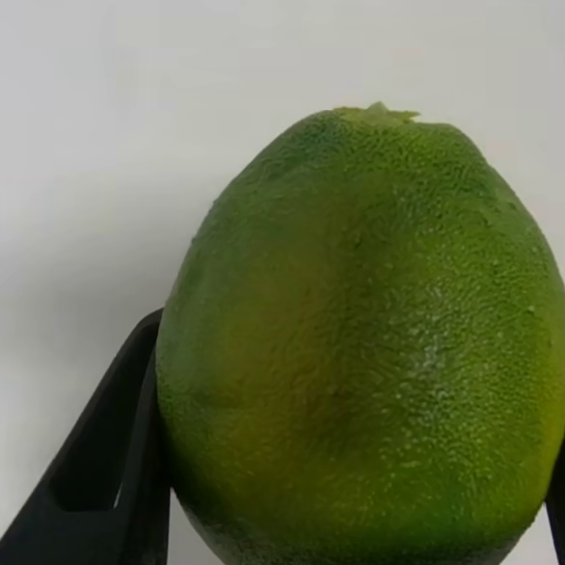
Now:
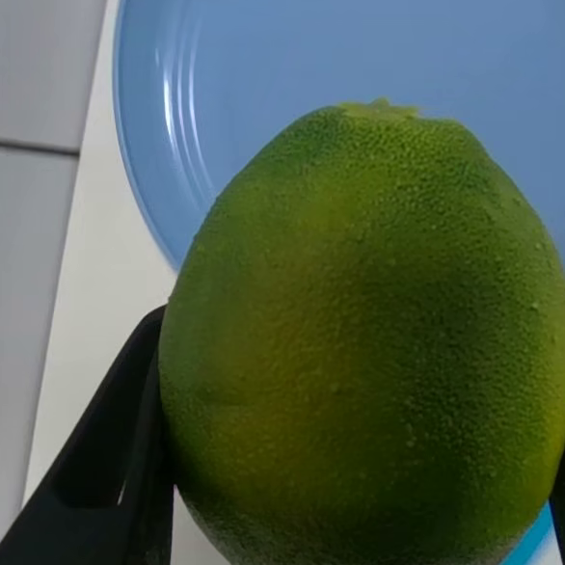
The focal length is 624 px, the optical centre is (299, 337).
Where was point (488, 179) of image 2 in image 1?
on the gripper
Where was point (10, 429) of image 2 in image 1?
out of view
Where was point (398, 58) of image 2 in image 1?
out of view
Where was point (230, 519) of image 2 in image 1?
on the gripper
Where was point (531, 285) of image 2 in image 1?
on the gripper
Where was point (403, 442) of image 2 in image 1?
moved
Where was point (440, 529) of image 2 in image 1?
on the gripper
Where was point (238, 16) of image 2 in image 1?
out of view
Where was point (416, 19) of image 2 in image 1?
out of view
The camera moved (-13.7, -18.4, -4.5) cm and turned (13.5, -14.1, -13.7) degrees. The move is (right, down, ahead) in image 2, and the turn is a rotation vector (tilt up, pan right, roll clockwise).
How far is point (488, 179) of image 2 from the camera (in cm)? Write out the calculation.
Same point in image 1: it moves with the camera, so can't triangulate
Depth by eye ~ 8.4 cm
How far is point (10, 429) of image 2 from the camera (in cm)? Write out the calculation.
Same point in image 1: out of view, so can't triangulate
Depth by eye ~ 33.4 cm
